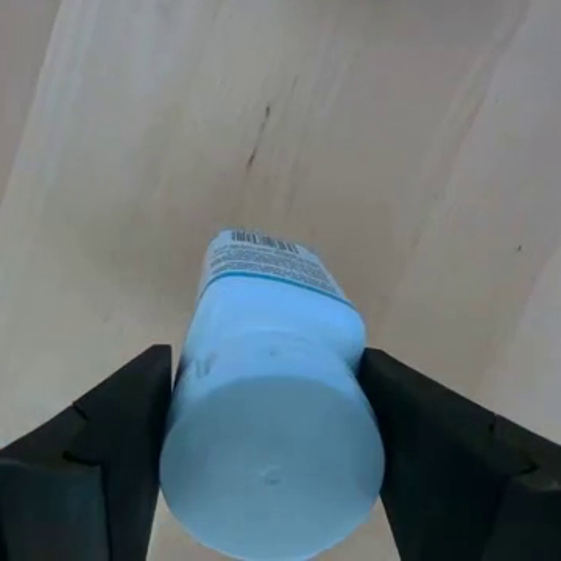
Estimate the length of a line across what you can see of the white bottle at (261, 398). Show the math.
True size ≈ 3.6 cm
Opposite edges: (176, 381), (376, 422)
Size in pixels = √((376 - 176)² + (422 - 381)²) = 204 px
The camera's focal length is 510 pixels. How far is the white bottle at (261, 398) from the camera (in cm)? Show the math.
Depth = focal length × true size / size in pixels = 510 × 3.6 / 204 = 9.0 cm
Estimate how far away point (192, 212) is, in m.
0.174
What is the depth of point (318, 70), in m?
0.165
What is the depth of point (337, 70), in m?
0.165
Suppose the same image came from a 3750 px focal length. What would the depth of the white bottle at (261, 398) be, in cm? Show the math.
Depth = focal length × true size / size in pixels = 3750 × 3.6 / 204 = 66.2 cm
